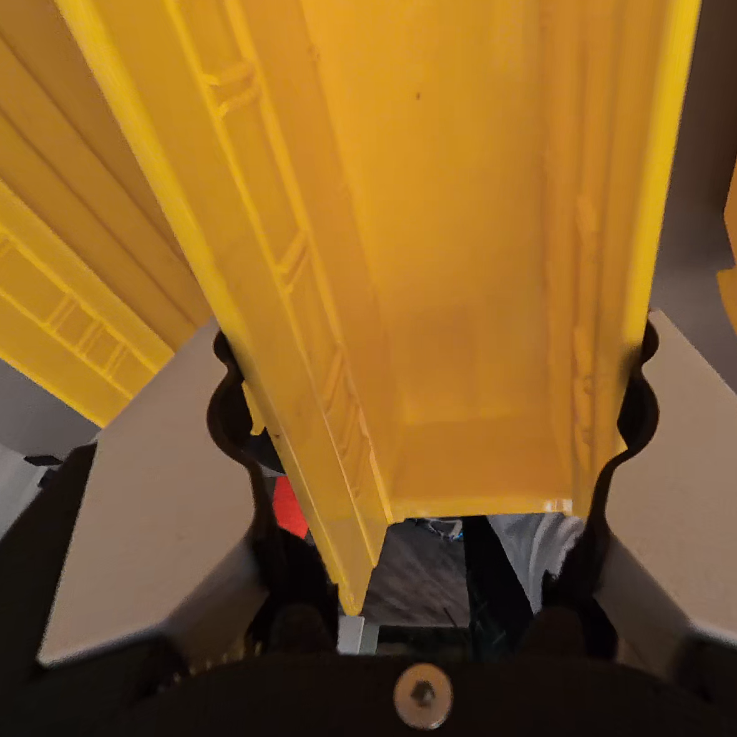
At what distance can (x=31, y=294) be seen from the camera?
0.31 m

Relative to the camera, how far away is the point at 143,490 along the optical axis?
84mm

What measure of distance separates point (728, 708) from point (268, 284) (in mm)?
120

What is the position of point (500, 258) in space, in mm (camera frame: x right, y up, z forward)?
(57, 47, 203)

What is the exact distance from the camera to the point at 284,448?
149 mm

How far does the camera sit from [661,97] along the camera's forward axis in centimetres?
7.9

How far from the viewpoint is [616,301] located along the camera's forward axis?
11.1cm

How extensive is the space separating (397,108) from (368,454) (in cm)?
13.4

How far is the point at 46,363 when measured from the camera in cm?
32.3

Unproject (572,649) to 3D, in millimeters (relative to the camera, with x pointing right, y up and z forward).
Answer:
(23, -32, 55)

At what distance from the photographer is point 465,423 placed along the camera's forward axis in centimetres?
26.0

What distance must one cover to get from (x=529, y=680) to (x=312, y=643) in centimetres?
2.5

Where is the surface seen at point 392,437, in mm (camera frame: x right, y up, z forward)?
(14, -33, 246)

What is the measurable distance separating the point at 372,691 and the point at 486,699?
11mm

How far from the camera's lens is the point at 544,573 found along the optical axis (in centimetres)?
62.3

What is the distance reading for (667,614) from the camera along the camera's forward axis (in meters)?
0.06

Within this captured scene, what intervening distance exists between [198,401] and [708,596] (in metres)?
0.09
